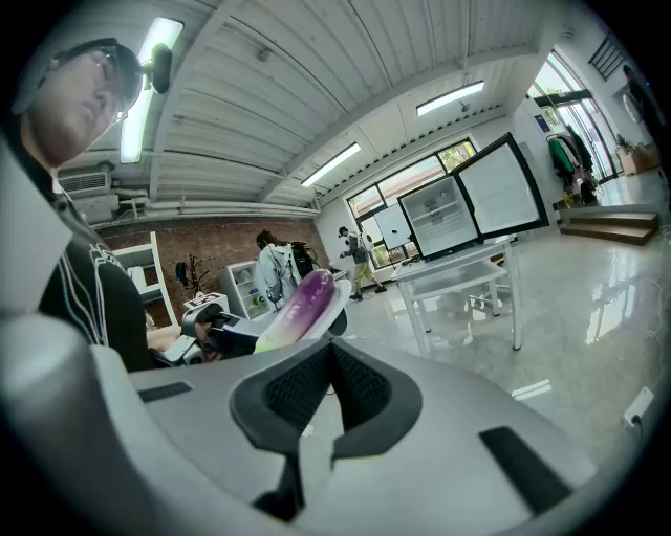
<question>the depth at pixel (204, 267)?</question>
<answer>2.07m</answer>
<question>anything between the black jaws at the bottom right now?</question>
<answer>No, nothing held</answer>
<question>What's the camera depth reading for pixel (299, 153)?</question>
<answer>2.33m</answer>
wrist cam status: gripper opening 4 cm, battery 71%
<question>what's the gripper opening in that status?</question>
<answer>The gripper opening is 4 cm.</answer>
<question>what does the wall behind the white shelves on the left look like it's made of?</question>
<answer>It looks like it's made of reddish-brown brick.</answer>
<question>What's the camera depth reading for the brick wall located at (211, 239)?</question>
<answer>2.26m</answer>
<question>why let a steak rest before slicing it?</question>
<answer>Resting lets the juices settle back into the meat, so less runs out when you cut it.</answer>
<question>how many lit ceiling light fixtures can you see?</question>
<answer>There are three lit ceiling lights in view.</answer>
